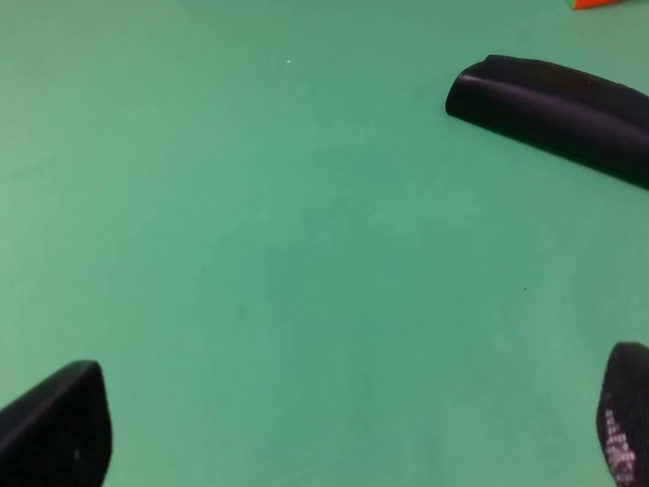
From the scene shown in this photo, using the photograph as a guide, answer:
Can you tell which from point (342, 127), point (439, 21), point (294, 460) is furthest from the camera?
point (439, 21)

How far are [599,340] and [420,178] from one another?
0.15m

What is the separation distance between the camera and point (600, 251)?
39.5 cm

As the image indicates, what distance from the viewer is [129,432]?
13.35 inches

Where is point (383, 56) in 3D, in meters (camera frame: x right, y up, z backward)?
(0.049, 0.150, -0.505)

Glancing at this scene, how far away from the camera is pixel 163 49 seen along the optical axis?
51.5cm

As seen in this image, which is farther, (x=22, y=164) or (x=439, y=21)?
(x=439, y=21)

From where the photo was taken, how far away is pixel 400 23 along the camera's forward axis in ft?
1.73

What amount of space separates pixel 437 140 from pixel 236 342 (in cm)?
20.9

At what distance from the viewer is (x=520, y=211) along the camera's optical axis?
0.41 meters

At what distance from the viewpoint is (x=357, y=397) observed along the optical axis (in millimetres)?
346

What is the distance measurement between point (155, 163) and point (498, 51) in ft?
0.94

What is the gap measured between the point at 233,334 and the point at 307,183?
12.3 cm

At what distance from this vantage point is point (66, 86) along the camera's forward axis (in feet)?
1.62

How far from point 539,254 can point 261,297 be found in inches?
7.07

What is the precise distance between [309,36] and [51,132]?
0.722ft

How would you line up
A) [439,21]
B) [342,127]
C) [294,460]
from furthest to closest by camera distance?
[439,21], [342,127], [294,460]

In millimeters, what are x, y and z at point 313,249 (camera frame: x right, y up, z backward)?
(-6, -6, -403)

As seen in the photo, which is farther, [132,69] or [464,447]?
[132,69]

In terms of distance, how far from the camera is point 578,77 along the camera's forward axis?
42.7cm

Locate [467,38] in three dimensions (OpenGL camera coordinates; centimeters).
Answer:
(12.0, 16.7, -51.5)

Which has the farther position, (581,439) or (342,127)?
(342,127)

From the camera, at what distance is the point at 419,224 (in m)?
0.41
